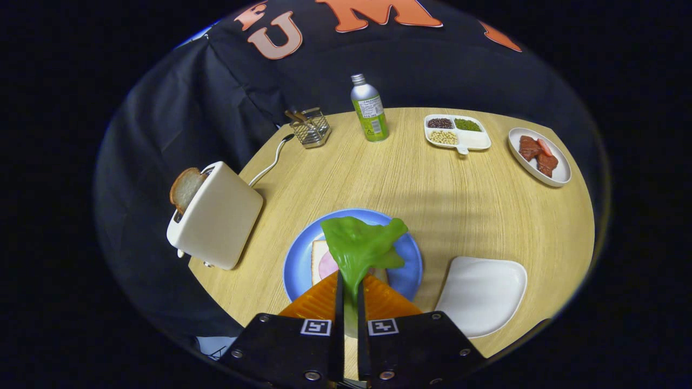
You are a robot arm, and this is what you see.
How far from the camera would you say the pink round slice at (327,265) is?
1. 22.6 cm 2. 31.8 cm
1. 22.6 cm
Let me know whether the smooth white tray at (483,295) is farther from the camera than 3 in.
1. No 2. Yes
2. Yes
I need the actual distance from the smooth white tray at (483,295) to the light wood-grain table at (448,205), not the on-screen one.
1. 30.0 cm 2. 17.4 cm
2. 17.4 cm
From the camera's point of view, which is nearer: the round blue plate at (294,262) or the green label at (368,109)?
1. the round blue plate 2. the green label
1. the round blue plate
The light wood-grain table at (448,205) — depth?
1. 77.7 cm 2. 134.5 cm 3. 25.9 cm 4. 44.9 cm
3. 25.9 cm
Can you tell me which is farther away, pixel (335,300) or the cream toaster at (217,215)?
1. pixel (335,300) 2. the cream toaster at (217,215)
2. the cream toaster at (217,215)
